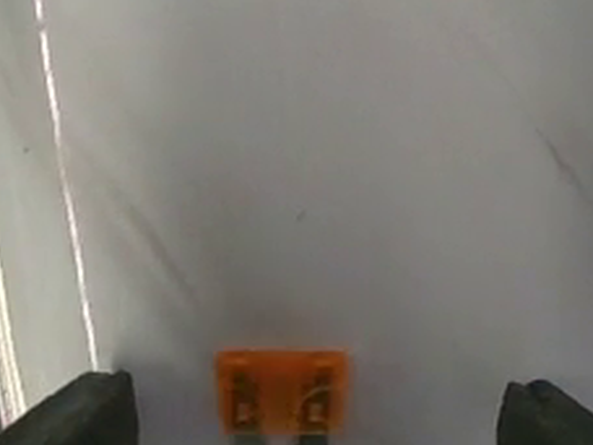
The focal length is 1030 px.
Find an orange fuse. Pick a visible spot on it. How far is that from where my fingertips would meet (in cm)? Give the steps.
Where the fingertips would meet: at (296, 399), depth ≈ 14.9 cm
Orange fuse: at (279, 407), depth ≈ 15.3 cm
Forward = object depth - fingertip depth = 15.3 - 14.9 = 0.4 cm
Right of the fingertips ≈ -0.3 cm
Down from the fingertips ≈ 0.2 cm
Distance = √(forward² + right² + down²) = √(0.4² + (-0.3)² + 0.2²) = 0.5 cm
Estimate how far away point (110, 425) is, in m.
0.133
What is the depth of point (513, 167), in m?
0.149
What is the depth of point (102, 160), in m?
0.146
